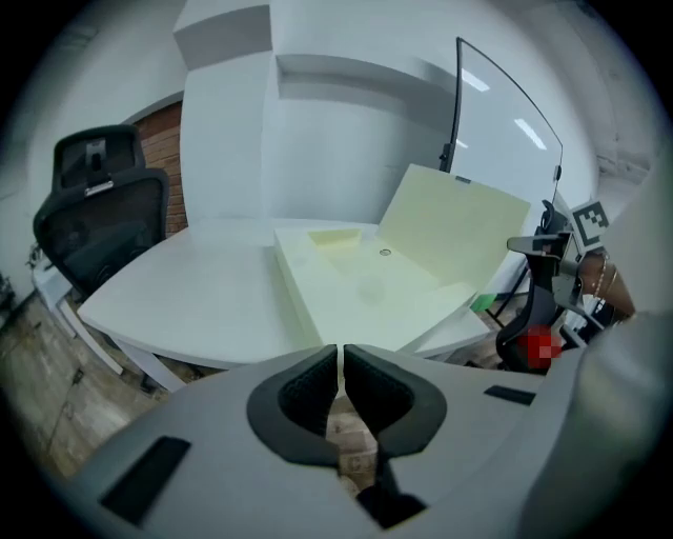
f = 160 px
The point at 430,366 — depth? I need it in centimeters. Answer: Approximately 6.2 centimeters
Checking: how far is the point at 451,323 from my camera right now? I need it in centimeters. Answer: Approximately 20.3 centimeters
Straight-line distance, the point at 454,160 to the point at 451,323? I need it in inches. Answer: Approximately 24.3 inches
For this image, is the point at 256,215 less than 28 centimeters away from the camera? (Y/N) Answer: N
